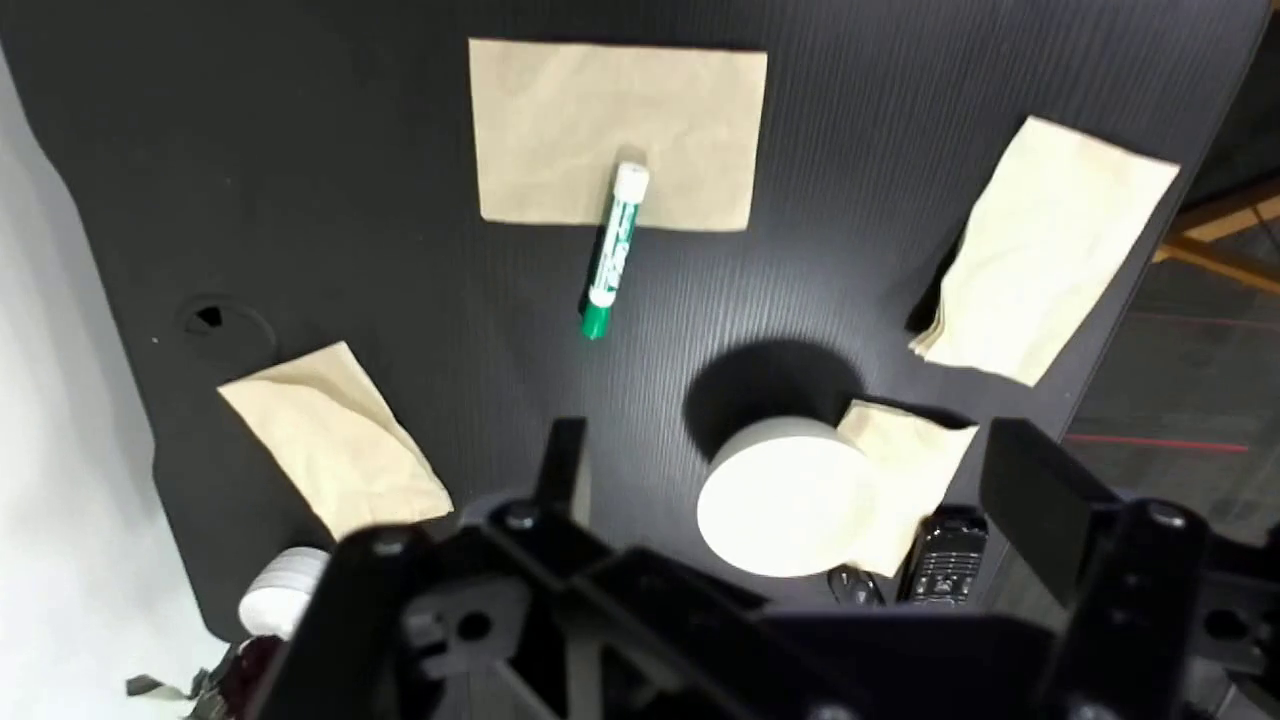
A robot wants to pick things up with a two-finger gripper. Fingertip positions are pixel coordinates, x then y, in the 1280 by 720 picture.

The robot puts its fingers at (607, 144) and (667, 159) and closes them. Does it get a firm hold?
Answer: No

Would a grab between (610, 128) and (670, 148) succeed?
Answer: No

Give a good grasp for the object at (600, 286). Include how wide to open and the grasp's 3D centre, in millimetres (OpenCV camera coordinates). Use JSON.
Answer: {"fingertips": [[585, 243], [641, 257]], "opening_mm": 37, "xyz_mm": [-21, -72, 468]}

